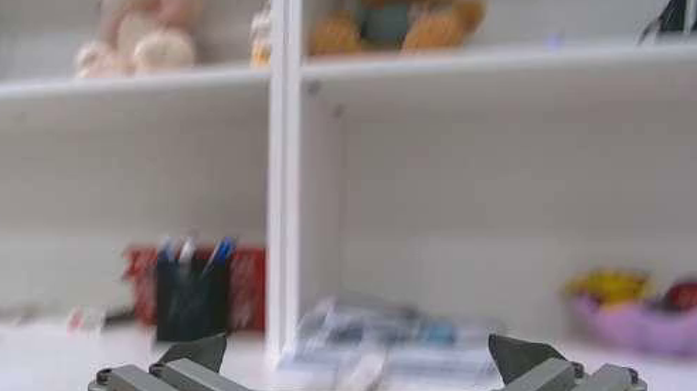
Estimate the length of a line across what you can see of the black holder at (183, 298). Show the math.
Physical size ≈ 8.6 cm
Opposite edges: (156, 298), (228, 298)
Apparent size = 228 − 156 = 72 px
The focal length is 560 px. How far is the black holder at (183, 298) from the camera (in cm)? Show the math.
Depth = focal length × physical size ÷ apparent size = 560 × 8.6 ÷ 72 = 66.9 cm
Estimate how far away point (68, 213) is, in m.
1.008
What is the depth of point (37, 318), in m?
0.888
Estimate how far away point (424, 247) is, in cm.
85.6
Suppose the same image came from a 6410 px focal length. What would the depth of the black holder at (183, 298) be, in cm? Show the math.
Depth = focal length × physical size ÷ apparent size = 6410 × 8.6 ÷ 72 = 765.6 cm
